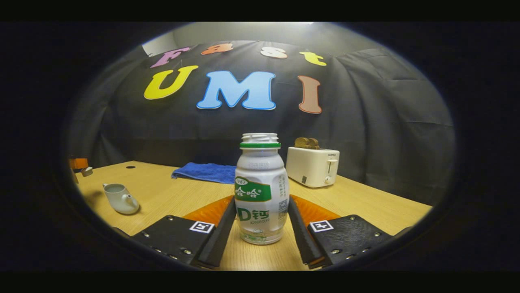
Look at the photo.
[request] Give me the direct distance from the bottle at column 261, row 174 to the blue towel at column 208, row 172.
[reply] 388 millimetres
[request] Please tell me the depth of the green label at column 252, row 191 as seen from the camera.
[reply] 117 millimetres
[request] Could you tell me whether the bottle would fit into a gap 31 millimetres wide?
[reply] nope
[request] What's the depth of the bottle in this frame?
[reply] 116 millimetres
